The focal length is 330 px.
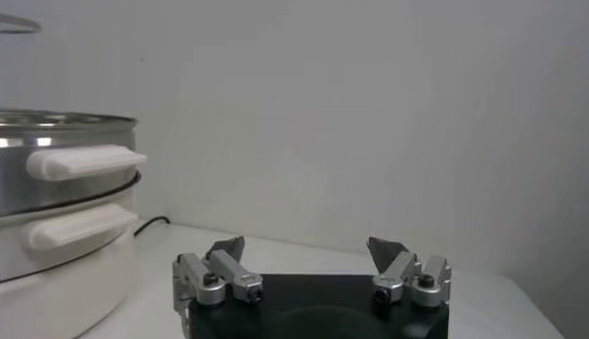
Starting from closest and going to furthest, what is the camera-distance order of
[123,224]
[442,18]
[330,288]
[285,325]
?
[285,325] → [330,288] → [123,224] → [442,18]

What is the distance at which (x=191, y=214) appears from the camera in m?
0.66

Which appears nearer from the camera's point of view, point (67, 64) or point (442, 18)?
point (442, 18)

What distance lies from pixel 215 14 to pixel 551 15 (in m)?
0.52

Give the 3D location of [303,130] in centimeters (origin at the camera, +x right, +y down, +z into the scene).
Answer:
(1.7, -6.9, 57.2)

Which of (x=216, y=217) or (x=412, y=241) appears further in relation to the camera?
(x=216, y=217)

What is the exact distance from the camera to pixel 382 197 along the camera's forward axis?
1.840ft

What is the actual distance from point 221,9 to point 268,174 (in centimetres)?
30.6

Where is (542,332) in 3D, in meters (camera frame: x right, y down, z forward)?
(0.303, 0.199, 0.396)

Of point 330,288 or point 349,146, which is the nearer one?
point 330,288

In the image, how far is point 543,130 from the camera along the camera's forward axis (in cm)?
48.8

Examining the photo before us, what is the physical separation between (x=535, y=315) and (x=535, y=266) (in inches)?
4.93

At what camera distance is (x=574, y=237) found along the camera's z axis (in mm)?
505

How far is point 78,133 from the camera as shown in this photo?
0.949ft

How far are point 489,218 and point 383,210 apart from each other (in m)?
0.17

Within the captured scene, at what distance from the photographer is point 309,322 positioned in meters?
0.13

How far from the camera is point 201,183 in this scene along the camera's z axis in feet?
2.09

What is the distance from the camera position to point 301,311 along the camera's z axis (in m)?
0.14

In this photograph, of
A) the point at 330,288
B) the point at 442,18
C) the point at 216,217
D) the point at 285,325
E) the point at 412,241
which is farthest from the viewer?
the point at 216,217

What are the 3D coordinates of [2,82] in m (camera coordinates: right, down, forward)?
(-0.656, -0.195, 0.718)

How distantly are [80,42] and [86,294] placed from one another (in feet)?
1.81

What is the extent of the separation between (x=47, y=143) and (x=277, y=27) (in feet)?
1.32

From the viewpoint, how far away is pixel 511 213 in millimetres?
519
